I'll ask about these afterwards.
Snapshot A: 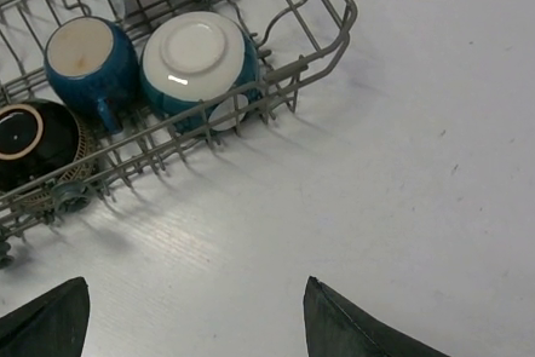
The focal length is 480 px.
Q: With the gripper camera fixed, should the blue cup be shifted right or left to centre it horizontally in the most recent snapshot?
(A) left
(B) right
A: (B)
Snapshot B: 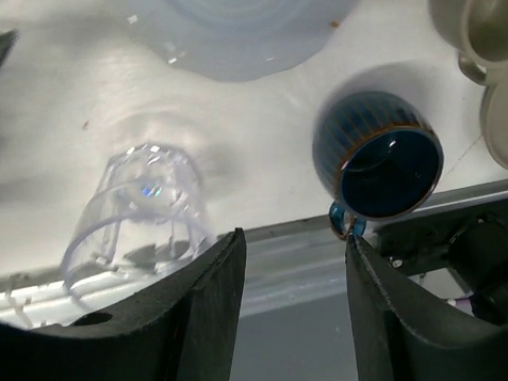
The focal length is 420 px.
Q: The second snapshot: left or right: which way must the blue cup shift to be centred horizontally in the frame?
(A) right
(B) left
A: (B)
